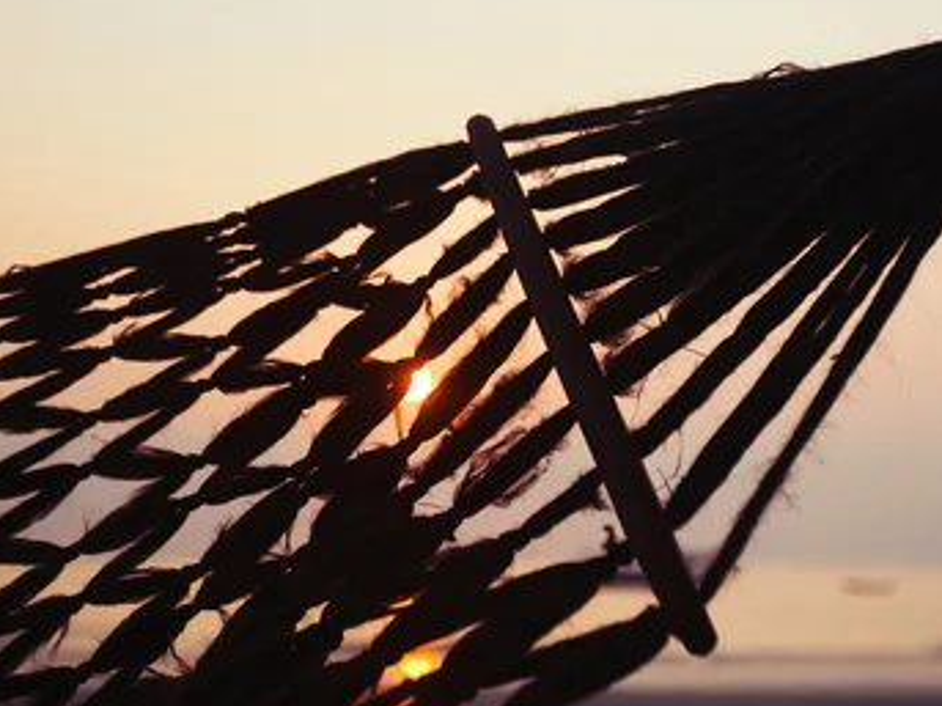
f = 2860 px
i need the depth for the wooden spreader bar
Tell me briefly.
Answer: About 2.79 meters.
